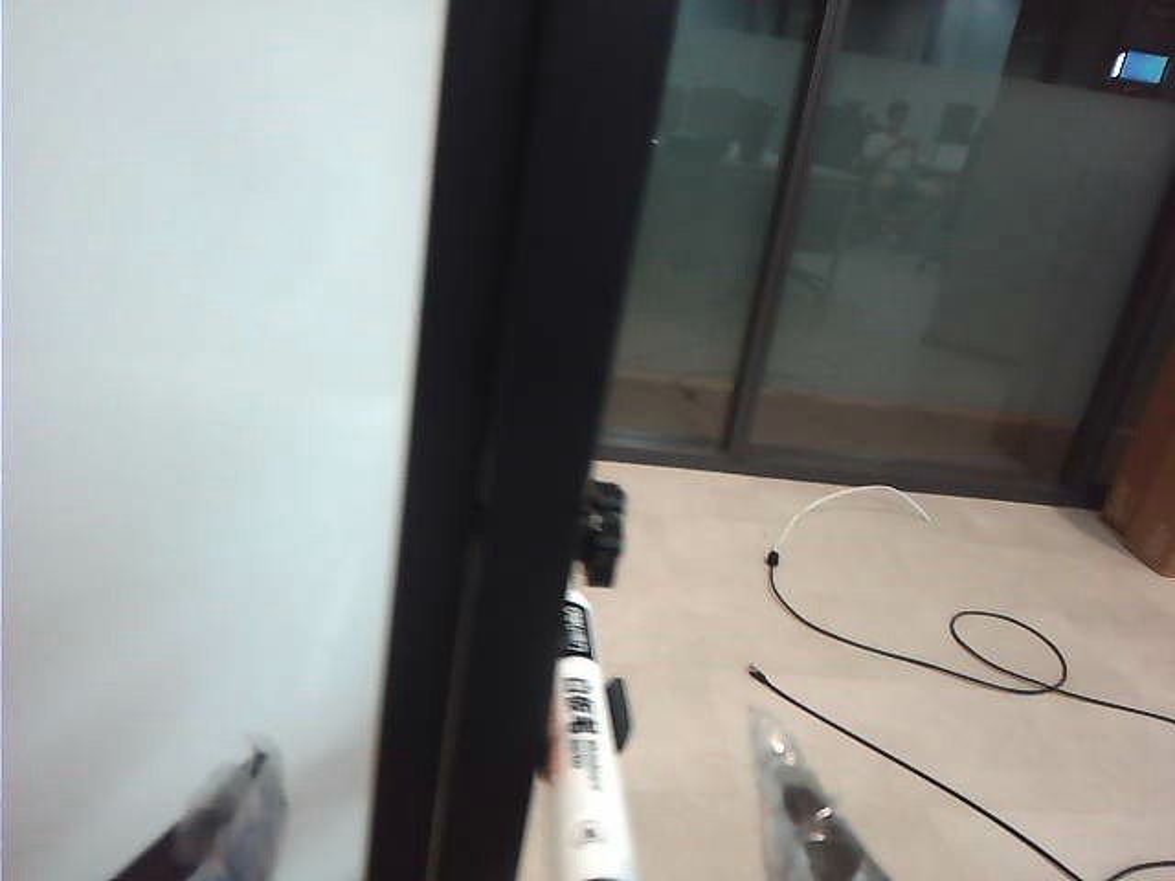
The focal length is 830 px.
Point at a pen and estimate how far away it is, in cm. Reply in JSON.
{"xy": [588, 751], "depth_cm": 18.5}
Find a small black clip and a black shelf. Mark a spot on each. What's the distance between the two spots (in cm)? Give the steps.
Small black clip: at (603, 527), depth ≈ 18.0 cm
Black shelf: at (524, 551), depth ≈ 16.8 cm
Offset in the image plane ≈ 1.6 cm
Depth offset = 18.0 - 16.8 = 1.2 cm
Distance = √(offset in the image plane² + depth offset²) = √(1.6² + 1.2²) = 2.0 cm
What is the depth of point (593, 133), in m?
0.139
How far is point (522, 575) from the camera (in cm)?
17.0
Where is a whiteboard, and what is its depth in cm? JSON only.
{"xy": [202, 368], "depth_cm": 16.1}
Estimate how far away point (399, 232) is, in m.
0.155
